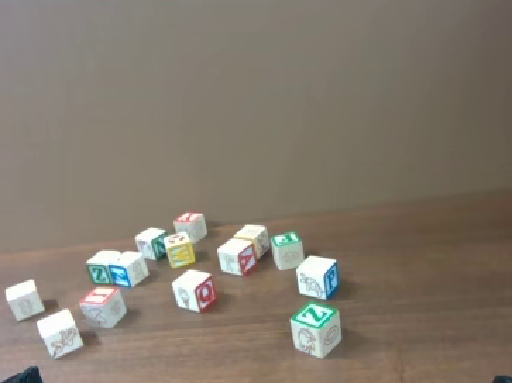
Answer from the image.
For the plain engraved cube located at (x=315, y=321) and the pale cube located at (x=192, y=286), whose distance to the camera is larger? The pale cube
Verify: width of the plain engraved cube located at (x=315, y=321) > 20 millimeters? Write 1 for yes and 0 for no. 1
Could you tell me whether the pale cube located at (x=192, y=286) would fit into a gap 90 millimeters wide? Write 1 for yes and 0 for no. 1
